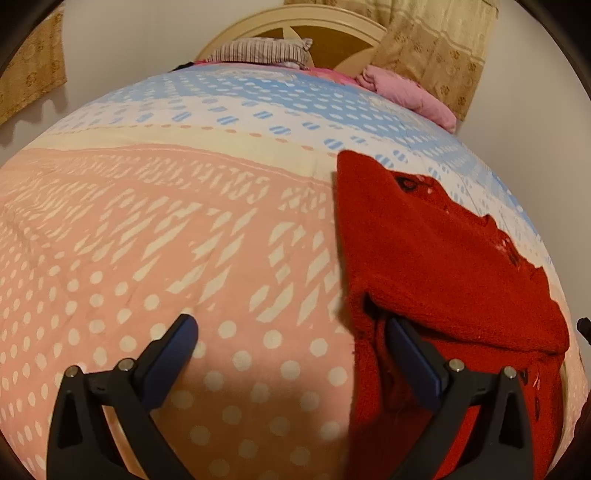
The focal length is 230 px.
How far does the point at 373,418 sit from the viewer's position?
0.270ft

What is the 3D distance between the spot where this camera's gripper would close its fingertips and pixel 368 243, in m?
0.063

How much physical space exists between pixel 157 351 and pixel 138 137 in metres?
0.276

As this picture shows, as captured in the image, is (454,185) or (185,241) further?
(454,185)

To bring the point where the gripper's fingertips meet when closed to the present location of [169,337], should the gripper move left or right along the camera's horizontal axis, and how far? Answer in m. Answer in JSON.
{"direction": "left", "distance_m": 0.051}

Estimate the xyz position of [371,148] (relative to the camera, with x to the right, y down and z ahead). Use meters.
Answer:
(0.124, -0.155, 0.297)

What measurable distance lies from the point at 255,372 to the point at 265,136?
25.0 centimetres

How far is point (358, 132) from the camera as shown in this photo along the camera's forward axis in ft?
1.098

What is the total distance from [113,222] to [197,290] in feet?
0.316

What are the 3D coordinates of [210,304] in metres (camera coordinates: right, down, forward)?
(-0.043, 0.029, 0.117)

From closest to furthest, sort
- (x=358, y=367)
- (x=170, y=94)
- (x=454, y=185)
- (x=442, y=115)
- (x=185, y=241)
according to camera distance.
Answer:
(x=358, y=367) < (x=185, y=241) < (x=454, y=185) < (x=170, y=94) < (x=442, y=115)

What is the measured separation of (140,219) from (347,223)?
0.153m

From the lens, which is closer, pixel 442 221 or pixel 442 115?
pixel 442 221

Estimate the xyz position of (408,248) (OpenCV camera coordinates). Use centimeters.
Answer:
(7.4, -0.2, 12.6)

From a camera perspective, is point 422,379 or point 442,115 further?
point 442,115

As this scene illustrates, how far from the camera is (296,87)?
1.781ft

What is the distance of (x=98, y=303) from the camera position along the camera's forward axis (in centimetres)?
9.6

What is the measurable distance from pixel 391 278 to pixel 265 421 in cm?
9.6

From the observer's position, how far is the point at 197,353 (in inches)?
3.85

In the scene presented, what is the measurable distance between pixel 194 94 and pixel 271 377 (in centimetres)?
50.9

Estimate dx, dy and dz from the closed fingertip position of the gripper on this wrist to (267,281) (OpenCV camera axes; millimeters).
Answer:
(-12, -17, 2)

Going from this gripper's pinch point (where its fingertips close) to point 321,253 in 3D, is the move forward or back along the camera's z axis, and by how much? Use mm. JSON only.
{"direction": "forward", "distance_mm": 22}

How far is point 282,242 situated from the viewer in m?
0.153

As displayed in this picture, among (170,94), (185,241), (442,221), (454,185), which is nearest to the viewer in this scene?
(185,241)

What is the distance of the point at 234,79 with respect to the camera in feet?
1.745

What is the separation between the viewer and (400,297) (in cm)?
10.3

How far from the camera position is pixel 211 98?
1.081ft
